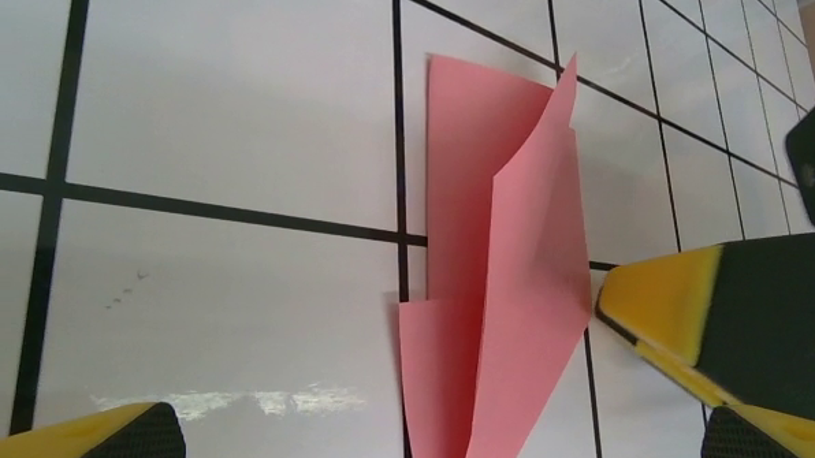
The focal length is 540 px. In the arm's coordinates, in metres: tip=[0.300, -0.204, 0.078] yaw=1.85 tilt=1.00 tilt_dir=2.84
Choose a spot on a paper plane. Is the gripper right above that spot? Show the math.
Paper plane: pixel (492, 353)
Where the gripper would land: (271, 422)
Error right in the picture: about 0.084 m
Error up in the picture: about 0.024 m
Picture right, in the arm's axes = (cos(yaw), sin(yaw)) = (cos(1.85), sin(1.85)) = (-0.276, 0.961)
Picture up, in the arm's axes = (-sin(yaw), cos(yaw)) = (-0.961, -0.276)
Move = error right * picture right + error up * picture up = 0.084 * (-0.276, 0.961) + 0.024 * (-0.961, -0.276) = (-0.046, 0.074) m
Target = tip + move = (0.300, -0.204) + (-0.046, 0.074) = (0.254, -0.130) m
Length of the move = sqrt((-0.046)^2 + 0.074^2) = 0.087 m
Lined up (within 0.02 m)? 0.087 >= 0.02, so no
